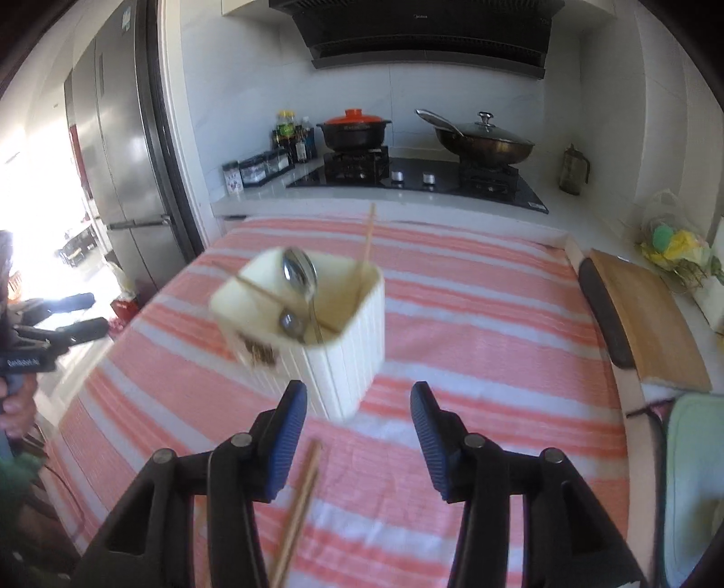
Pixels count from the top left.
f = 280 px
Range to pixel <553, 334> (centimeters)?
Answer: 34.7 centimeters or so.
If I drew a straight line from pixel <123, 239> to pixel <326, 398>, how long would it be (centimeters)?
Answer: Around 148.2 centimeters.
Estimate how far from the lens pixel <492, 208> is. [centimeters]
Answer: It's 57.6 centimeters away.
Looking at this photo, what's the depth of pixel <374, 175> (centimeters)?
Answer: Roughly 78.5 centimeters from the viewpoint.
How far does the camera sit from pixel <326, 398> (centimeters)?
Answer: Its depth is about 25.8 centimeters.
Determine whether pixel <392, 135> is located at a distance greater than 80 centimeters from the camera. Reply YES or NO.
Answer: YES.
